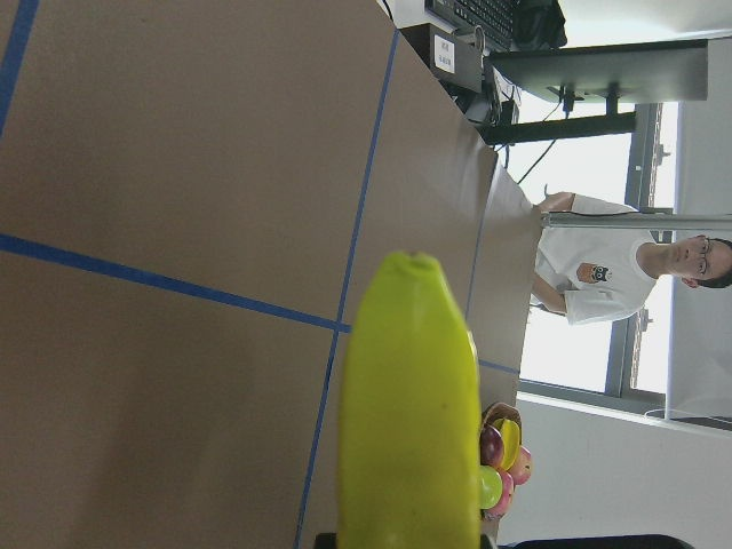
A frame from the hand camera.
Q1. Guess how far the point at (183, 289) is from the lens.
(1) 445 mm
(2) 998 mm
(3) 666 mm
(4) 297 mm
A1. 1

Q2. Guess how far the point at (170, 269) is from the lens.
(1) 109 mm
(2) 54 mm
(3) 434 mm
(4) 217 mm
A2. 3

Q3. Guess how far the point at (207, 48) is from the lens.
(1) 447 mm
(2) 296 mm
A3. 1

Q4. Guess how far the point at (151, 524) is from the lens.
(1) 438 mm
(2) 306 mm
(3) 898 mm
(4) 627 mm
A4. 1

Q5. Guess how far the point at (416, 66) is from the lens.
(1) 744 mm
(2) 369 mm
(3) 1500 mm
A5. 1

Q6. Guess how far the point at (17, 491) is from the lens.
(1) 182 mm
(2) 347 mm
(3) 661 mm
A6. 2

